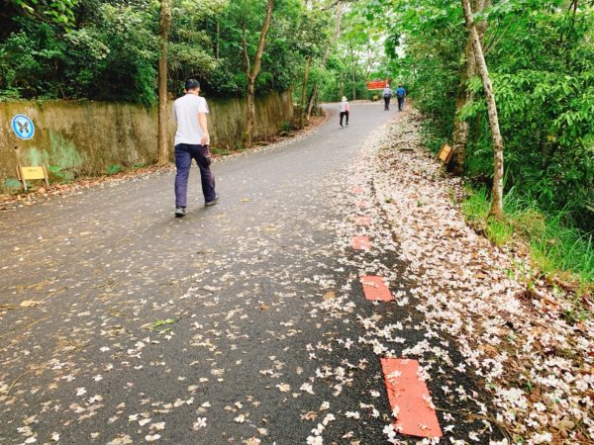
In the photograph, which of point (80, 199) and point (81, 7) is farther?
point (81, 7)

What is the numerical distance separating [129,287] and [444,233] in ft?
14.4

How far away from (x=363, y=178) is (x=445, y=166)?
1979 mm

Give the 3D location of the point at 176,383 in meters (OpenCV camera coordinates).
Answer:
(-0.86, 1.15, 2.53)

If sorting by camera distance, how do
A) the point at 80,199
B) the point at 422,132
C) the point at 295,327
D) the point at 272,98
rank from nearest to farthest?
1. the point at 295,327
2. the point at 80,199
3. the point at 422,132
4. the point at 272,98

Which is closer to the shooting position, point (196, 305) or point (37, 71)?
point (196, 305)

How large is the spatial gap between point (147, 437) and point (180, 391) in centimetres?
38

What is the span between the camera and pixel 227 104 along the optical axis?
648 inches

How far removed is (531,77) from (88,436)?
7.02 meters

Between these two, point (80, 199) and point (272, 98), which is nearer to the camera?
point (80, 199)

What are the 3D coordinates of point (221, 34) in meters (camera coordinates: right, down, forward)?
(-3.35, -8.35, 15.69)

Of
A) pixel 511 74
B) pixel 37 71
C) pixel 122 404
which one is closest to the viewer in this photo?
pixel 122 404

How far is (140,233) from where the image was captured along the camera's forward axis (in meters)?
5.37

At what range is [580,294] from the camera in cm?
396

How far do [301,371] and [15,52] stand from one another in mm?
10596

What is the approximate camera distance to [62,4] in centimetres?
608

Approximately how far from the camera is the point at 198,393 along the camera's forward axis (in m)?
2.44

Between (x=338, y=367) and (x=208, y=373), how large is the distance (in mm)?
970

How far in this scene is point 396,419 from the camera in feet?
7.36

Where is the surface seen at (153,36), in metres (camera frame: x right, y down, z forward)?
(-4.27, -5.56, 10.56)

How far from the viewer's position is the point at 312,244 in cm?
497

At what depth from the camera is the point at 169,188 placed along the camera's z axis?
834cm

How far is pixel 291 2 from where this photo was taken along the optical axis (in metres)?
15.0
